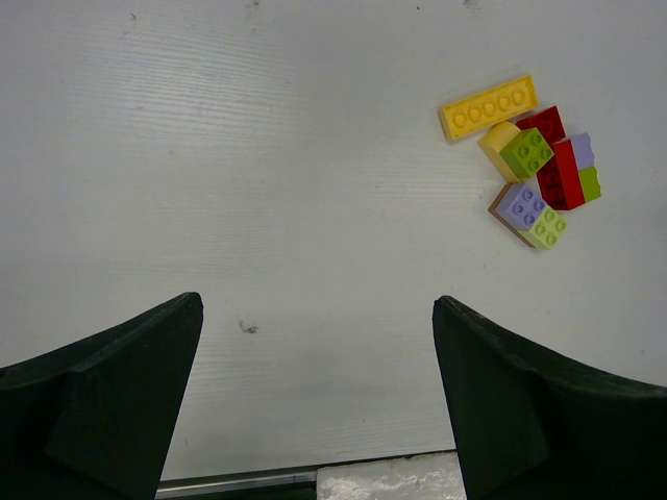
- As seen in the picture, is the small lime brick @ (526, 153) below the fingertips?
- No.
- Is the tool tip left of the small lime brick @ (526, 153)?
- Yes
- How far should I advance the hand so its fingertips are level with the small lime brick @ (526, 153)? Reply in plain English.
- Roughly 21.0 centimetres ahead of the tips.
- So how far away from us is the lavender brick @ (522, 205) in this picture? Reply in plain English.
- 36.2 centimetres.
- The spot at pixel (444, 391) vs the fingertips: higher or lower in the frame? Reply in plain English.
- The spot at pixel (444, 391) is lower in the frame.
